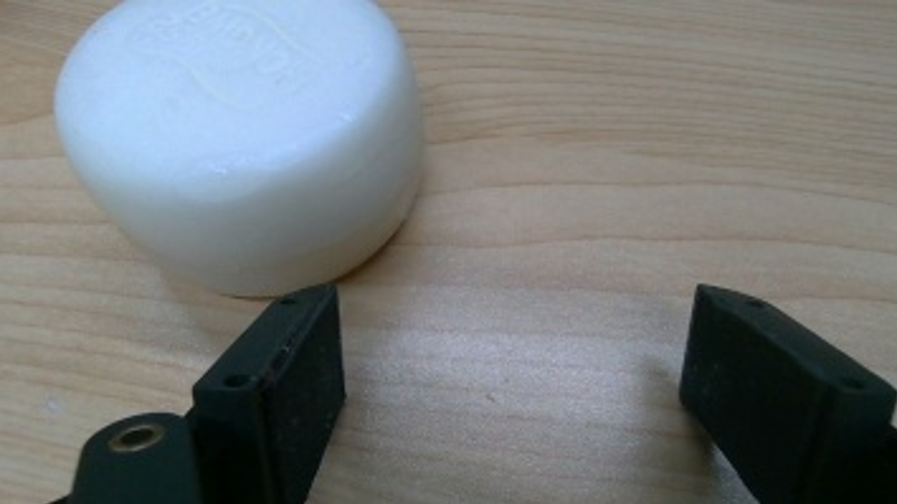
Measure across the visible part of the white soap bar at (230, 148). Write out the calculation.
Actual span ≈ 6.1 cm
Opposite edges: (64, 148), (421, 148)
Apparent span = 421 - 64 = 357 px
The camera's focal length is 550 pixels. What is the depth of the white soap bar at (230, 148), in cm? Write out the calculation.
Distance = focal length × actual span / apparent span = 550 × 6.1 / 357 = 9.4 cm
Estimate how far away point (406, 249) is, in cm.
12.2
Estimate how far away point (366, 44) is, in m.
0.100
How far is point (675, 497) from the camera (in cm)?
9.8
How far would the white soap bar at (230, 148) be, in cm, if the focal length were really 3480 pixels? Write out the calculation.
Distance = focal length × actual span / apparent span = 3480 × 6.1 / 357 = 59.5 cm
